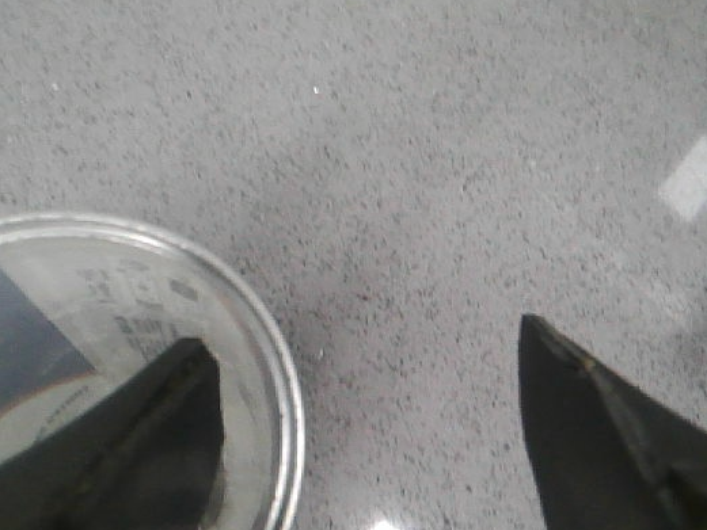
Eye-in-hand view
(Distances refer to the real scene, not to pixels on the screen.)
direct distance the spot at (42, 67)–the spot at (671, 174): 0.36 metres
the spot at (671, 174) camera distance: 0.39 metres
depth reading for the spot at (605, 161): 0.38 metres
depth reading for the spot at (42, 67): 0.35 metres
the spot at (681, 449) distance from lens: 0.08 metres
